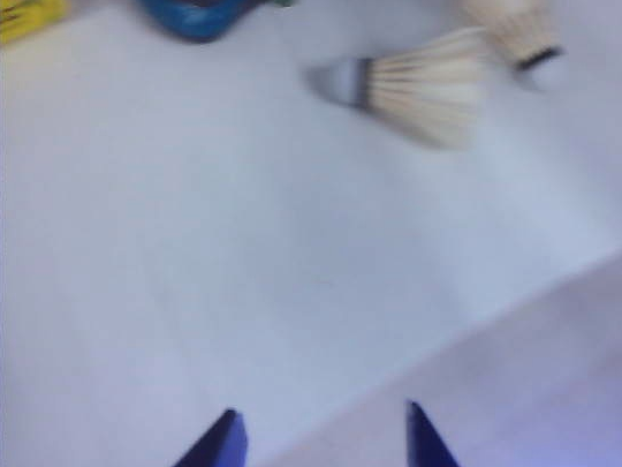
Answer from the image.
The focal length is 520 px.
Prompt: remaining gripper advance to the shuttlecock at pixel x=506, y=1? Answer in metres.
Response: Around 0.294 metres.

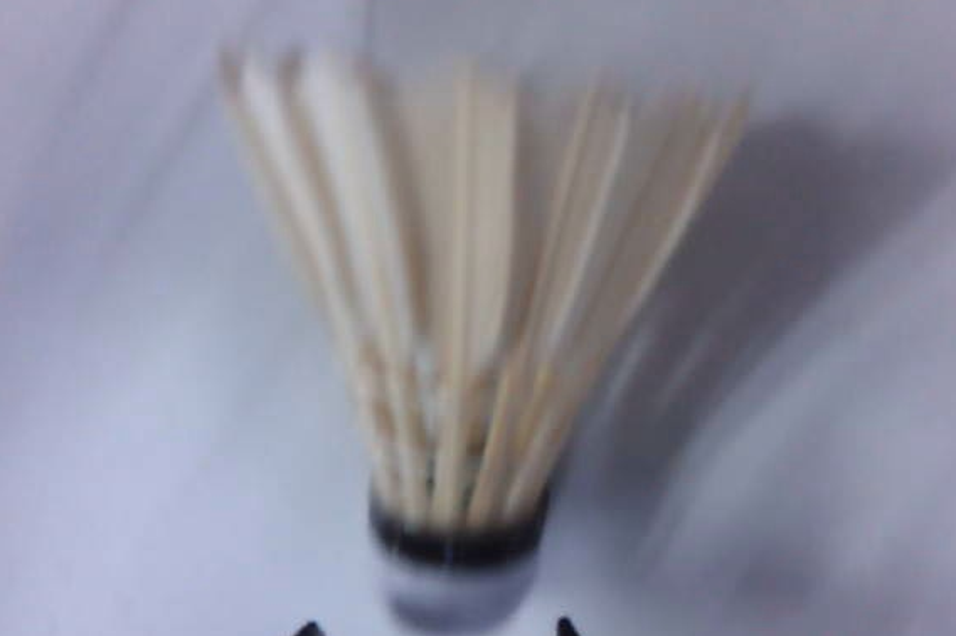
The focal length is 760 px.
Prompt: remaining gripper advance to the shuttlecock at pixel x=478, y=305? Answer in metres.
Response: Around 0.017 metres.

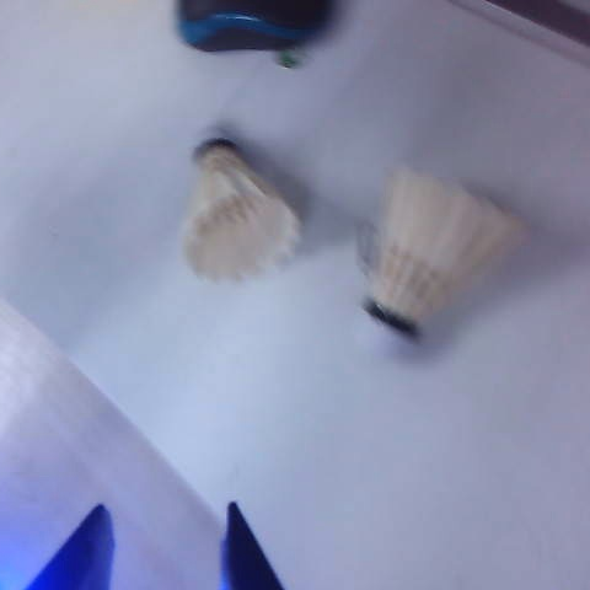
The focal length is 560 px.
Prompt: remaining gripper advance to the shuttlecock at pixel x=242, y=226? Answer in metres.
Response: Around 0.232 metres.

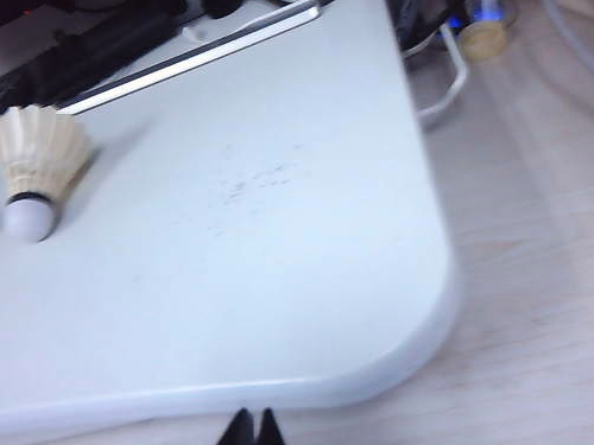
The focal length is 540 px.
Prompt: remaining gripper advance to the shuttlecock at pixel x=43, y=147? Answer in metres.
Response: Around 0.245 metres.

